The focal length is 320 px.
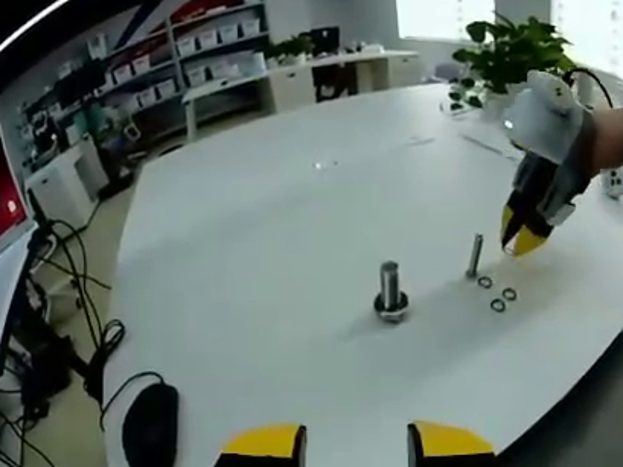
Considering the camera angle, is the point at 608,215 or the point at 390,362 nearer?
the point at 390,362

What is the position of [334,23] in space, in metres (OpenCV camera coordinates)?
(0.232, -3.253, 4.190)

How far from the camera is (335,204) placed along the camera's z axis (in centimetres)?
53.3

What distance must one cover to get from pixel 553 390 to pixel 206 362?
365 millimetres

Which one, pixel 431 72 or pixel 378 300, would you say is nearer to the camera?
pixel 378 300

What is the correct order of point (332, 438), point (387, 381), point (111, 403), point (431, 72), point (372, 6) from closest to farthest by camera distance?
point (332, 438) < point (387, 381) < point (111, 403) < point (431, 72) < point (372, 6)

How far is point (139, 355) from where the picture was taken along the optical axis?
0.35 meters

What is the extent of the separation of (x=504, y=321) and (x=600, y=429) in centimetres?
16.3

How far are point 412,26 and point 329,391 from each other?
415.1 centimetres

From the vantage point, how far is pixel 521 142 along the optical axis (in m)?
0.23

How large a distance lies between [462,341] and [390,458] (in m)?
0.14

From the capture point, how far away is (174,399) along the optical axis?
28.3cm

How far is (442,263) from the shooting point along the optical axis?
378mm

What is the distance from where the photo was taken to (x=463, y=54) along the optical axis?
0.82 m

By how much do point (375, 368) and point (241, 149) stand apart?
74.6 centimetres

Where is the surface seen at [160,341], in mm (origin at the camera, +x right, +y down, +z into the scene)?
(-196, 129, 363)

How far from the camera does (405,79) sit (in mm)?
2888

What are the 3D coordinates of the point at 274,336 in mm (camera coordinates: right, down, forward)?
(-42, 112, 339)

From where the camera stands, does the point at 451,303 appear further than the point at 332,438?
Yes

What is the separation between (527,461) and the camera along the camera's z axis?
0.17 m

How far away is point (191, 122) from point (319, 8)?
9.617 feet

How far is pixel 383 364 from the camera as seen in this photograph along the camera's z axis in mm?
285

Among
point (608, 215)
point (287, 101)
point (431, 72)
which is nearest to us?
point (608, 215)
